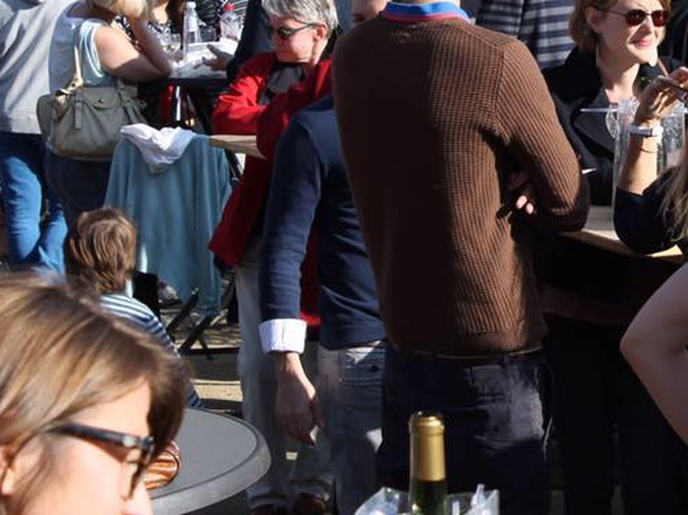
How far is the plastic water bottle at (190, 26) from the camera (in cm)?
817.2
